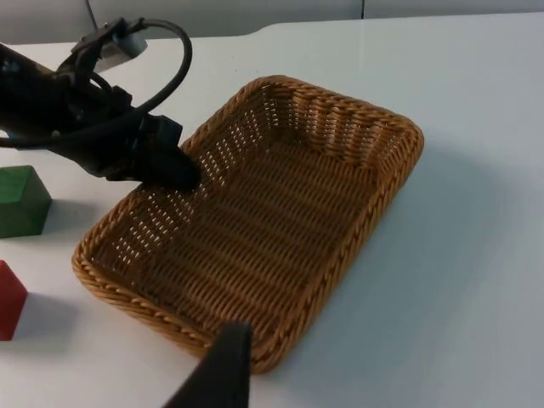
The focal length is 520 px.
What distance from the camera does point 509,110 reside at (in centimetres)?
59.9

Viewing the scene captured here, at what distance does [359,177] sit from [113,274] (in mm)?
255

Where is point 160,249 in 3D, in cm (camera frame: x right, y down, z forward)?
(-10.2, 2.8, 47.5)

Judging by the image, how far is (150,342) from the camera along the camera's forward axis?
1.421 ft

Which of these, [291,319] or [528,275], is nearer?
[291,319]

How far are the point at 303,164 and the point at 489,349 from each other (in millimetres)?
248

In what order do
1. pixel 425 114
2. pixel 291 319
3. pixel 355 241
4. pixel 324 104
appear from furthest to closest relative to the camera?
pixel 425 114
pixel 324 104
pixel 355 241
pixel 291 319

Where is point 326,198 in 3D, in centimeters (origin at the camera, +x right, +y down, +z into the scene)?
(5.5, -2.0, 50.9)

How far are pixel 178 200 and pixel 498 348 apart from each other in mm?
300

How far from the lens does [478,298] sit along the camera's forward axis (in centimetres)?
44.1

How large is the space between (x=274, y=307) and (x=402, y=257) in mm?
130

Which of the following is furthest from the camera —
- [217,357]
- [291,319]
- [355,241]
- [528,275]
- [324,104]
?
[324,104]

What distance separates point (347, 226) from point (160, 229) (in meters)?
0.17

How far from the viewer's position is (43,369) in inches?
16.67

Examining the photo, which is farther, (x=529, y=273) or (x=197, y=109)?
(x=197, y=109)

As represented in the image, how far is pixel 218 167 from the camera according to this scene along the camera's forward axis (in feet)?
1.69

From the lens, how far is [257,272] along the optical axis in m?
0.46

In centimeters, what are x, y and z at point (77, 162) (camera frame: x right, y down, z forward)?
(-15.4, -4.5, 41.4)

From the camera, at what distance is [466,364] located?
40.4 cm

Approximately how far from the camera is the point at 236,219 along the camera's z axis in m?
0.50

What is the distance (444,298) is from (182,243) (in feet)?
0.78

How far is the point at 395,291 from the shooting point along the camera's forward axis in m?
0.45

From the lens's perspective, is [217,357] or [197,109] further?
[197,109]
